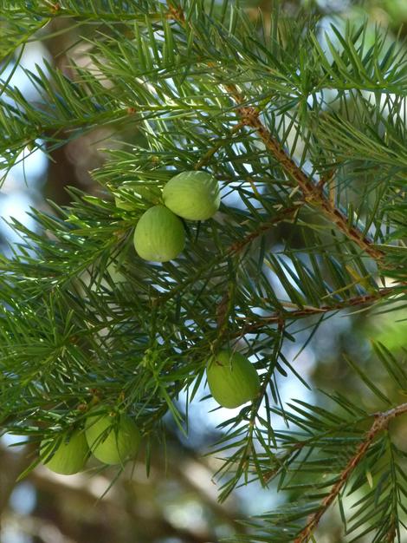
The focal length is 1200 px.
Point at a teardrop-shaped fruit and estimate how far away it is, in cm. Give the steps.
Pixel: (159, 235)
Opposite edges: (158, 261), (160, 206)
Apparent span = √((160 − 158)² + (261 − 206)²) = 55 px
Physical span ≈ 3.0 cm
Distance = focal length × physical span / apparent span = 1200 × 3.0 / 55 = 65.5 cm
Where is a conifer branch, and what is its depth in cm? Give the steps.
Pixel: (301, 177)
Opposite edges: (225, 85), (376, 260)
Apparent span = √((376 − 225)² + (260 − 85)²) = 231 px
Physical span ≈ 12.9 cm
Distance = focal length × physical span / apparent span = 1200 × 12.9 / 231 = 67.0 cm
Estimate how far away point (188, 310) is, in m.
0.675
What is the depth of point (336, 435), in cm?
71.5
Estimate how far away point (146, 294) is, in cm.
69.2
